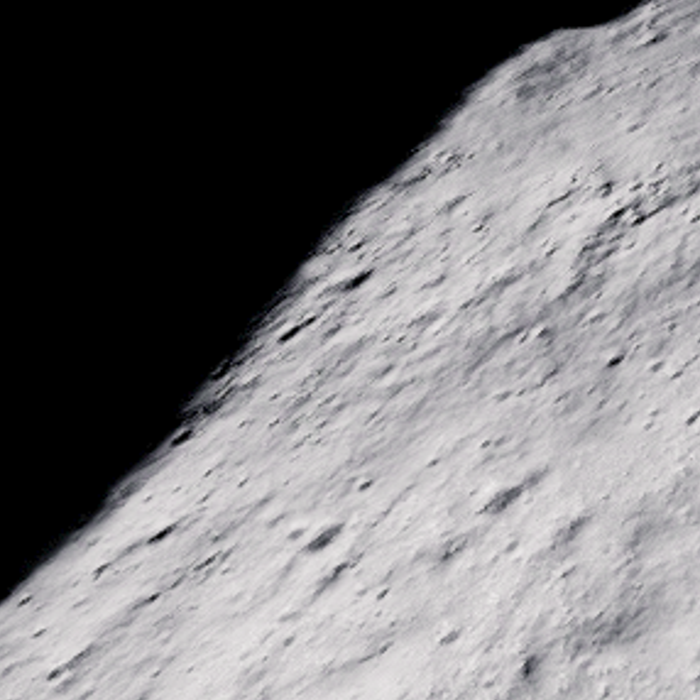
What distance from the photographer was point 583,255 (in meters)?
17.7

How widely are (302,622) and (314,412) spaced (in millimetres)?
5675

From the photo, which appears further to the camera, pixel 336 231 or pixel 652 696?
pixel 336 231

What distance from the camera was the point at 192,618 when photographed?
1415 cm

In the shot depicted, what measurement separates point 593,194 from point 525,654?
1294 centimetres

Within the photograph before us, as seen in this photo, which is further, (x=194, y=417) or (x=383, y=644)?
(x=194, y=417)

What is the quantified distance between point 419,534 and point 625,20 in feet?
78.9

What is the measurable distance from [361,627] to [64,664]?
19.4 ft

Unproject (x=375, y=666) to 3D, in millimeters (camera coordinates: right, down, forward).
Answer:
(415, 4705, 11392)

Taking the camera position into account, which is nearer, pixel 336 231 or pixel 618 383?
pixel 618 383

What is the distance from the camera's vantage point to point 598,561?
433 inches

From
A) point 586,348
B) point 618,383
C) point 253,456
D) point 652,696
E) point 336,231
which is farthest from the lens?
point 336,231

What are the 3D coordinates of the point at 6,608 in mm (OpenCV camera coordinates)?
(-6841, 5252, 16457)

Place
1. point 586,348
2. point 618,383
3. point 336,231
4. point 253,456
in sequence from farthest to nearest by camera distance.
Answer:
point 336,231
point 253,456
point 586,348
point 618,383

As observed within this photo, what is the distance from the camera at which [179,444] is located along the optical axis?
739 inches

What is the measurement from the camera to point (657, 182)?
18.8 metres

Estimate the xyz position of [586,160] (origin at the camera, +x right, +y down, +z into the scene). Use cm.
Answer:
(659, -521, 2130)

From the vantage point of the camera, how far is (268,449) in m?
17.3

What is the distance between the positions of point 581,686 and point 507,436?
17.3 ft

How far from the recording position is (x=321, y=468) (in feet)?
52.1

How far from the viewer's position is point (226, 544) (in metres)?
15.4

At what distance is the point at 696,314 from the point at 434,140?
13954mm

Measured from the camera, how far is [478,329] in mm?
17234
